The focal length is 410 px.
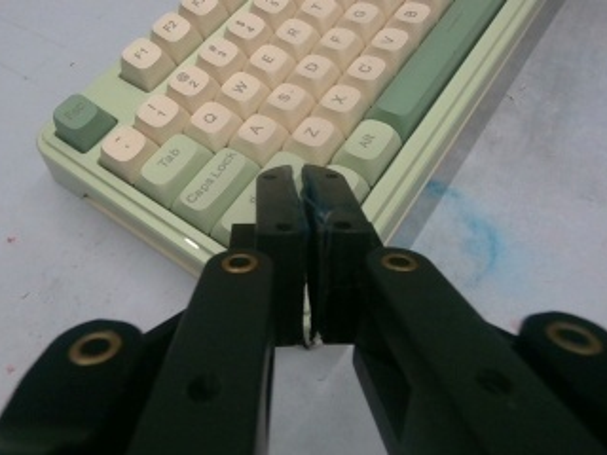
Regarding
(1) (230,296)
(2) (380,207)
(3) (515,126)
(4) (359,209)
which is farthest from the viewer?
(3) (515,126)

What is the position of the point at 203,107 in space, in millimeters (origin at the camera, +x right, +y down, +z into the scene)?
(-39, -47, 160)

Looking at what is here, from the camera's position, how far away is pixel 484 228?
160 millimetres

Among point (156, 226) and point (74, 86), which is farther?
point (74, 86)

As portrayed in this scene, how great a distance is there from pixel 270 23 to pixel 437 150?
91 mm

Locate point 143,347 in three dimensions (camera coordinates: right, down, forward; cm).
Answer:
(-2.4, 1.8, 6.0)

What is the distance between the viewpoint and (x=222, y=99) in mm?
163

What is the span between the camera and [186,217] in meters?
0.14

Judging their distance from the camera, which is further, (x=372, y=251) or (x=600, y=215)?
(x=600, y=215)

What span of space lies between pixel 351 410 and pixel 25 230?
158 millimetres

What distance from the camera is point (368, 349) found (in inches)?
3.19

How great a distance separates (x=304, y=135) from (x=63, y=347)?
0.366ft

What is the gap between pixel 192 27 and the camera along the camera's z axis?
17.8cm

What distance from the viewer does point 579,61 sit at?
7.74 inches

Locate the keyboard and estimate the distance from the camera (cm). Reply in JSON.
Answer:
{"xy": [272, 86], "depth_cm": 16.8}

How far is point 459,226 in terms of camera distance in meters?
0.16

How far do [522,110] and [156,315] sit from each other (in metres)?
0.18

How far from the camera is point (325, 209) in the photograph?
0.303 ft
